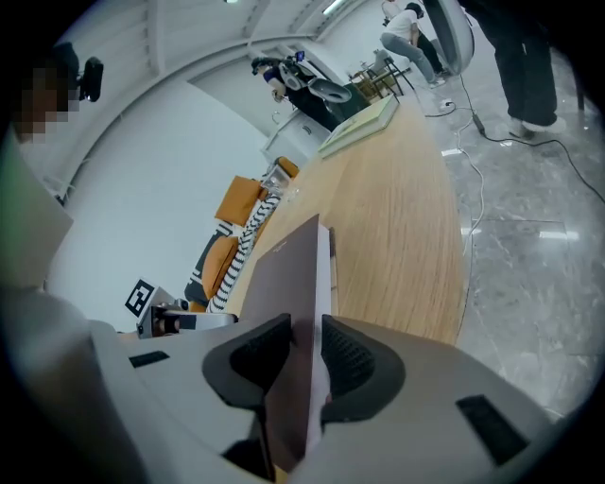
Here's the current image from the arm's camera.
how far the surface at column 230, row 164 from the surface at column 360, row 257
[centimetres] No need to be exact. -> Roughly 194 cm.
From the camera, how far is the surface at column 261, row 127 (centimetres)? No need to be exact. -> That's 168 cm.
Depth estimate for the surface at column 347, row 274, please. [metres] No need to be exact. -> The depth is 0.13 m.
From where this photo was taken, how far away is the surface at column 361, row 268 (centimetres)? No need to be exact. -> Maybe 13 cm.
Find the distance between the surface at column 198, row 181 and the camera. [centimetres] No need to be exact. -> It's about 131 cm away.
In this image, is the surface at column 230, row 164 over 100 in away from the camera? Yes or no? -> No
